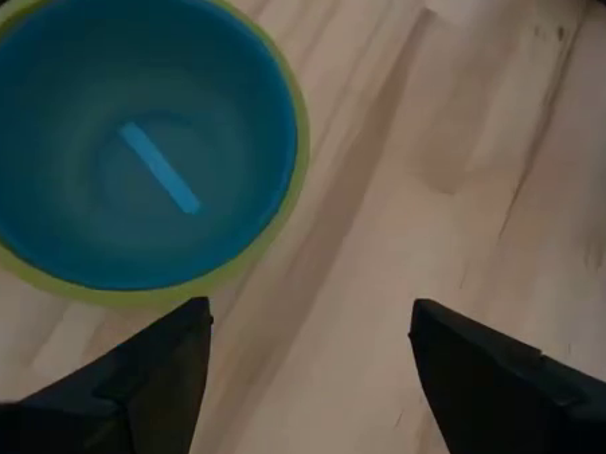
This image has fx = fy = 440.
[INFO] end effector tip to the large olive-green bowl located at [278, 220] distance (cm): 13.3
